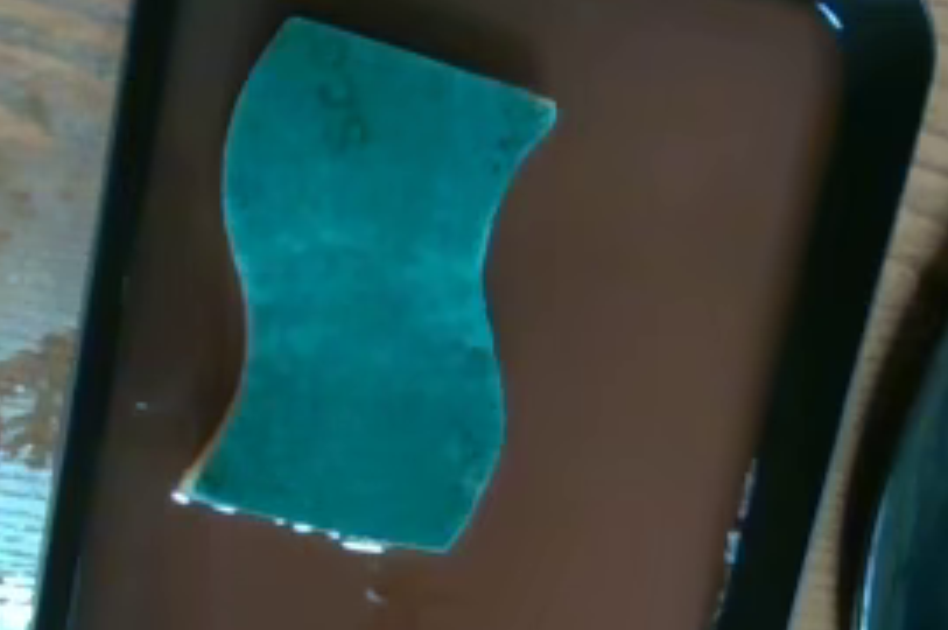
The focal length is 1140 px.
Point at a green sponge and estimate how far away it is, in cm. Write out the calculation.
Location: (383, 141)
Edge pixels: (324, 529), (403, 49)
Size in the image = √((403 − 324)² + (529 − 49)²) = 486 px
True size ≈ 11.4 cm
Depth = focal length × true size ÷ size in the image = 1140 × 11.4 ÷ 486 = 26.7 cm
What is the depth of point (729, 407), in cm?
32.2
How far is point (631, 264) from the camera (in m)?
0.309
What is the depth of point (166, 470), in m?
0.293
